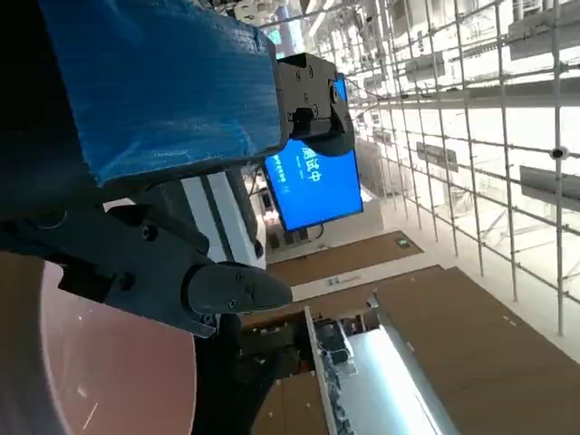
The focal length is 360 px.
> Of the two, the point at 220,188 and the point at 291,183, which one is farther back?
point at 291,183
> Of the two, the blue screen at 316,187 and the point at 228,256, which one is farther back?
blue screen at 316,187
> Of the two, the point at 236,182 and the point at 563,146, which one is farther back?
point at 563,146
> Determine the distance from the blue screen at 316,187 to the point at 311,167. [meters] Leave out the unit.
0.09
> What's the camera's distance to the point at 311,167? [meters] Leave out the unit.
1.42
